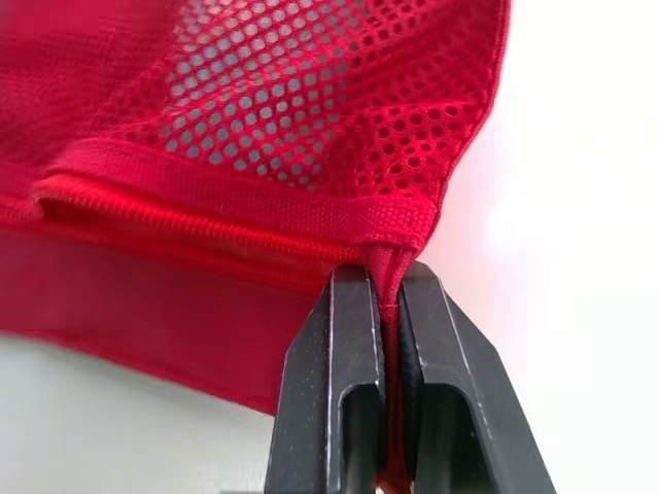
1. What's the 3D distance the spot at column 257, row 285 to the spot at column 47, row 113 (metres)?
0.099 metres
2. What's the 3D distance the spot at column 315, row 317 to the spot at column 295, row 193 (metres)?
0.041 metres
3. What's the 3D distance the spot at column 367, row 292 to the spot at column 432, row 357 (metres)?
0.017 metres
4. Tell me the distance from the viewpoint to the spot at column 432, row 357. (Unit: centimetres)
6.1 centimetres
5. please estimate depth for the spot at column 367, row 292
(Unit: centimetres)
7.2 centimetres
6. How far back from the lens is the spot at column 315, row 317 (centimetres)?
6.8 centimetres
